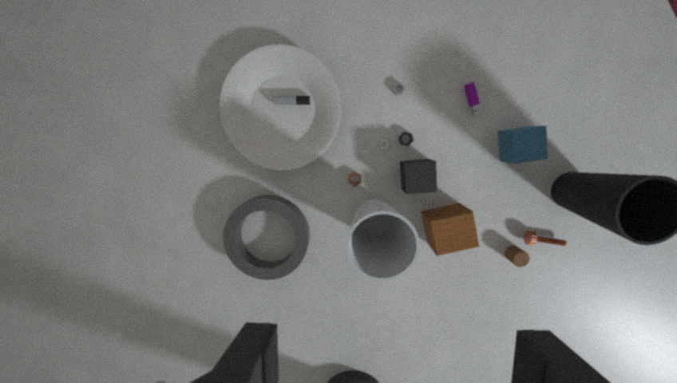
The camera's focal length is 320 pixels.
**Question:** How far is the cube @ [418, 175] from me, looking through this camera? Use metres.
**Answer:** The cube @ [418, 175] sits about 0.373 m away.

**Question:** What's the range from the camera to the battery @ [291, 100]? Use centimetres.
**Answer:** Estimated at 38.3 cm.

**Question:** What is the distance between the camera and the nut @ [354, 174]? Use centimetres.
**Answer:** 40.2 cm from the camera.

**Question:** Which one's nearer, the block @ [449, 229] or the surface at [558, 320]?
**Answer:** Should be the block @ [449, 229].

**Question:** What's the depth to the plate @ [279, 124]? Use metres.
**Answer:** Looks like 0.399 m.

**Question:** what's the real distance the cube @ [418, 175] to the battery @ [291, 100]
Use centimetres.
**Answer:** They're about 17.4 cm apart.

